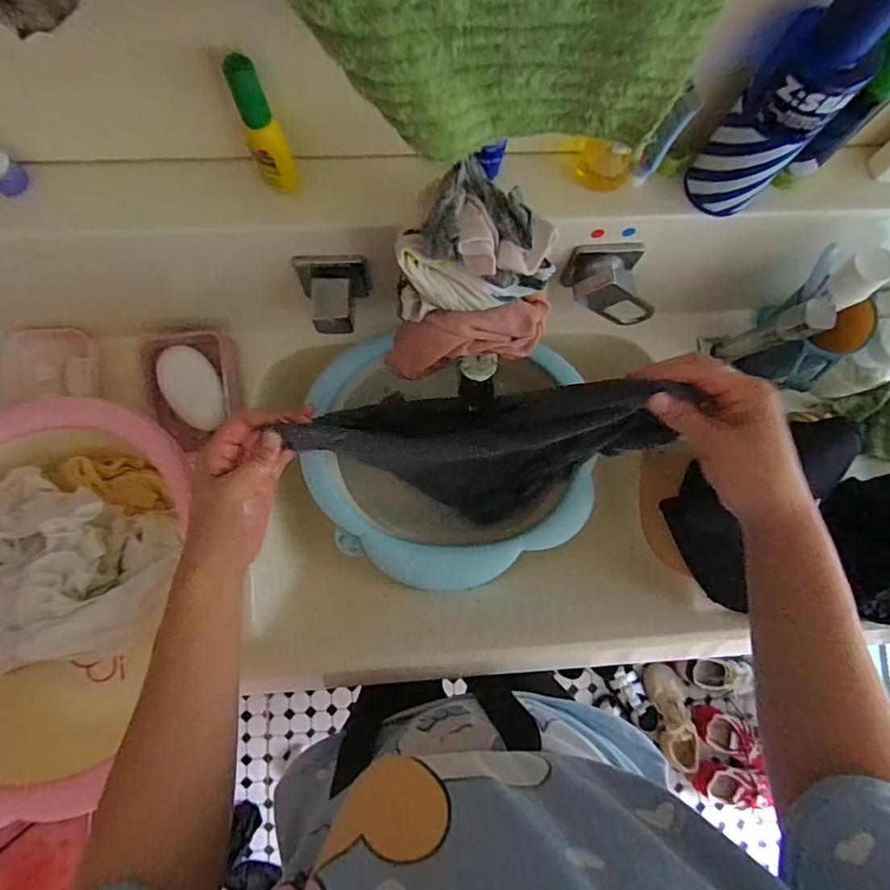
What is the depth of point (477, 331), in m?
0.403
